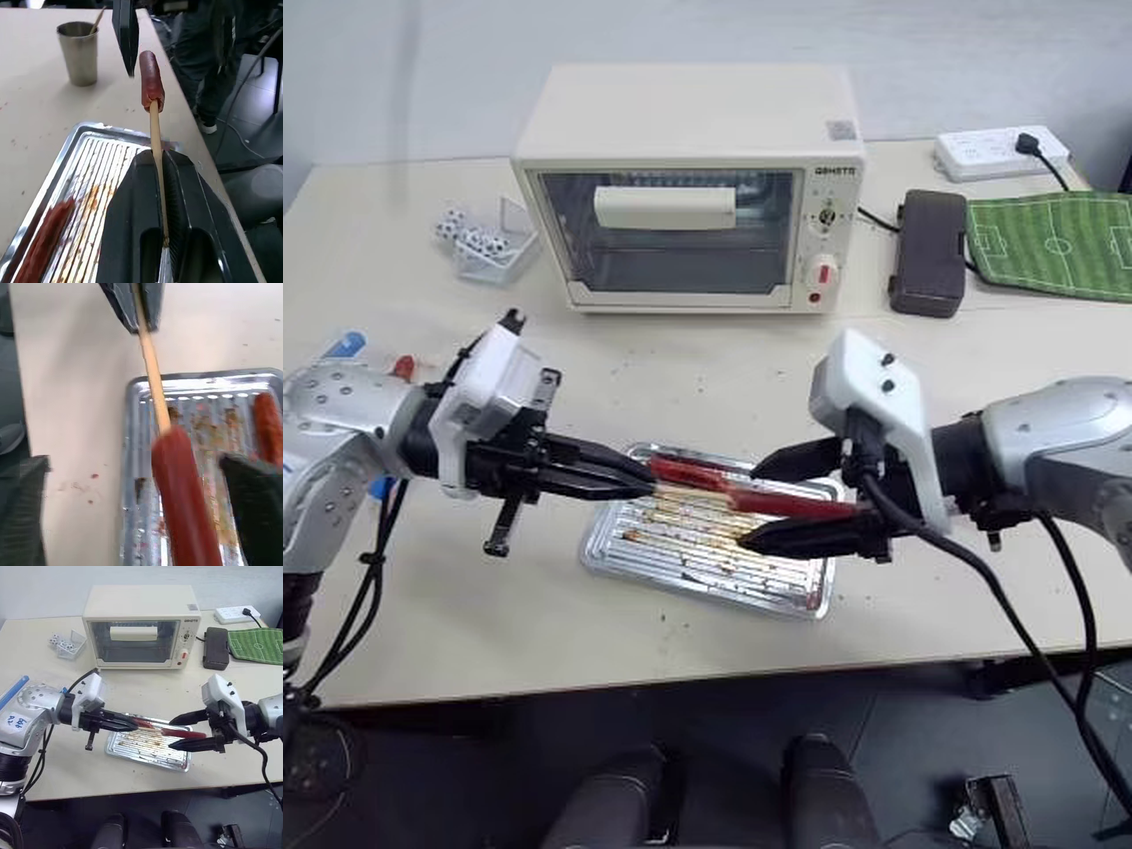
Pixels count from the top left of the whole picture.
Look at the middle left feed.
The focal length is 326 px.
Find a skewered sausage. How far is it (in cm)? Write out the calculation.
Pixel: (187, 512)
Edges: (170, 540), (212, 528)
Apparent span = √((212 - 170)² + (540 - 528)²) = 44 px
Physical span ≈ 1.4 cm
Distance from the camera = focal length × physical span / apparent span = 326 × 1.4 / 44 = 10.4 cm
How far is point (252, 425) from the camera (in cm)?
25.5
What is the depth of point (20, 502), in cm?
7.5
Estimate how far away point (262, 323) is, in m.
0.316
